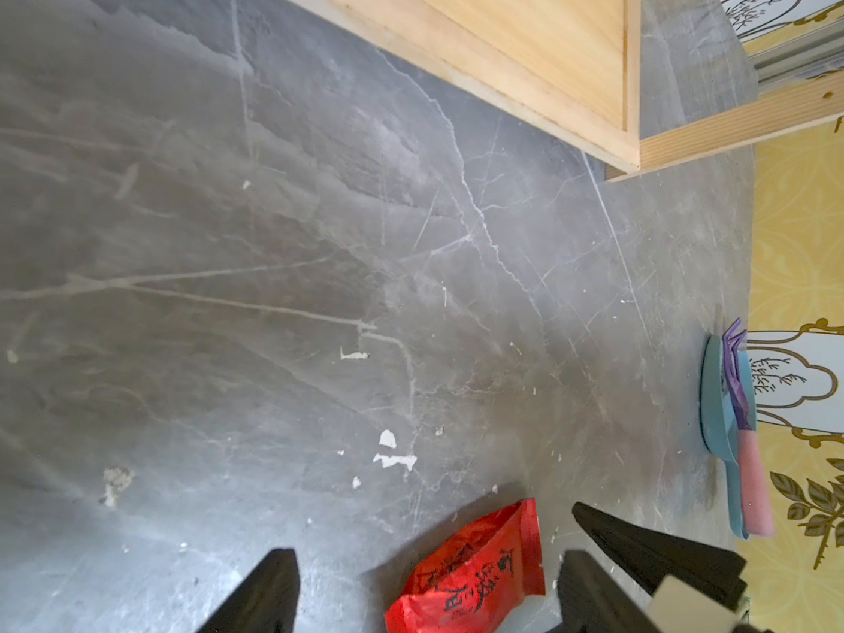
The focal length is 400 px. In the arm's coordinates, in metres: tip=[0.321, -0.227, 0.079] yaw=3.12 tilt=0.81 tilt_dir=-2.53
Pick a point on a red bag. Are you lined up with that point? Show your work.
Red bag: pixel (468, 584)
Spot straight below the gripper: (296, 483)
Gap right in the picture ≈ 0.073 m
Gap up in the picture ≈ -0.055 m
Picture right, in the arm's axes = (cos(yaw), sin(yaw)) = (cos(3.12), sin(3.12)) = (-1.000, 0.022)
Picture up, in the arm's axes = (-sin(yaw), cos(yaw)) = (-0.022, -1.000)
Move = gap right * picture right + gap up * picture up = 0.073 * (-1.000, 0.022) + (-0.055) * (-0.022, -1.000) = (-0.072, 0.057) m
New position = tip + move = (0.321, -0.227) + (-0.072, 0.057) = (0.249, -0.170) m
Length of the move = sqrt((-0.072)^2 + 0.057^2) = 0.092 m
Lined up (within 0.02 m)? 0.092 >= 0.02, so no
